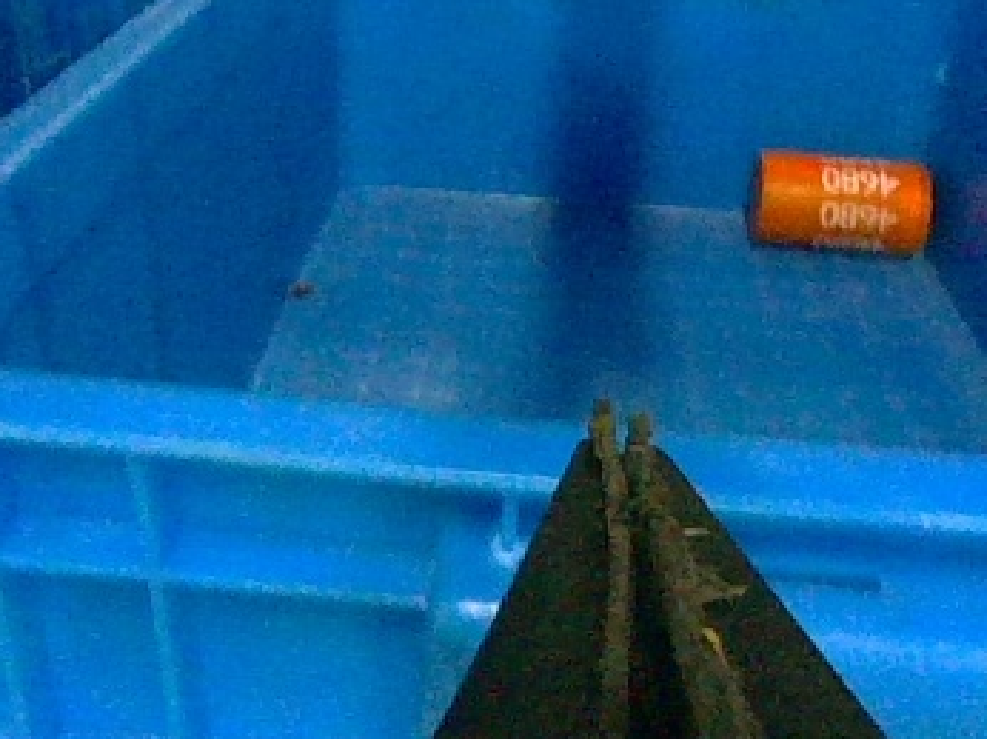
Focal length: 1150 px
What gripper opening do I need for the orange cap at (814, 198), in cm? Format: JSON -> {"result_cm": 4.1}
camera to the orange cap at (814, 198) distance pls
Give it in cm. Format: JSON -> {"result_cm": 53.2}
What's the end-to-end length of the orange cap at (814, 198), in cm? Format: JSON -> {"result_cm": 8.0}
